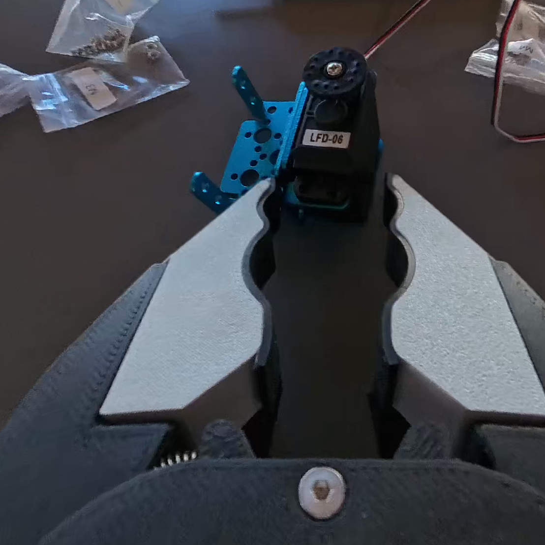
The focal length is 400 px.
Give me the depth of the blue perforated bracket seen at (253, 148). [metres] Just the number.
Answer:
0.168
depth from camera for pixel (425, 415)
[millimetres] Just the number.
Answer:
69
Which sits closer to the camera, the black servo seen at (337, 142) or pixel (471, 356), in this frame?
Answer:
pixel (471, 356)
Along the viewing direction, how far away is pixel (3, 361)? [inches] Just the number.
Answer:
6.0
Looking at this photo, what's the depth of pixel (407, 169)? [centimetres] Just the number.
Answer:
16.6
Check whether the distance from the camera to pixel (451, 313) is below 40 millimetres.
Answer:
no
